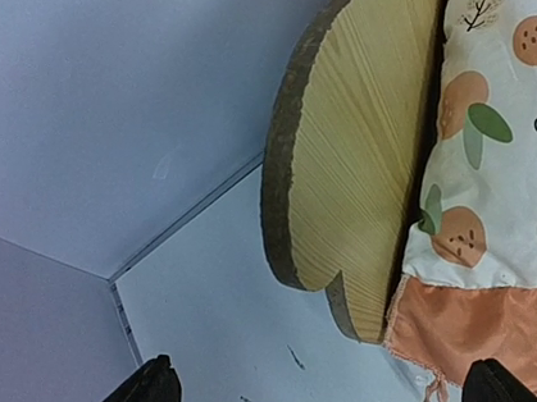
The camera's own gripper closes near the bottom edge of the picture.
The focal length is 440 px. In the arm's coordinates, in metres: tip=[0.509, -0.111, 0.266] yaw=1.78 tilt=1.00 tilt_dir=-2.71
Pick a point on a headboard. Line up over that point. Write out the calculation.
Headboard: at (363, 119)
Spot straight below the gripper: (433, 384)
Offset right in the picture: about 0.005 m, after correcting for the viewing angle (in raw pixels, the point is left of the landing spot)
Offset up in the picture: about 0.093 m
Picture right, in the arm's axes = (cos(yaw), sin(yaw)) = (cos(1.78), sin(1.78)) = (-0.208, 0.978)
Picture up, in the arm's axes = (-sin(yaw), cos(yaw)) = (-0.978, -0.208)
Move = offset right * picture right + offset up * picture up = 0.005 * (-0.208, 0.978) + 0.093 * (-0.978, -0.208) = (-0.092, -0.014) m
Goal = tip + move = (0.509, -0.111) + (-0.092, -0.014) = (0.417, -0.125) m
Distance to move = sqrt((-0.092)^2 + (-0.014)^2) = 0.093 m
Lined up before the move (within 0.02 m)? 0.093 >= 0.02, so no
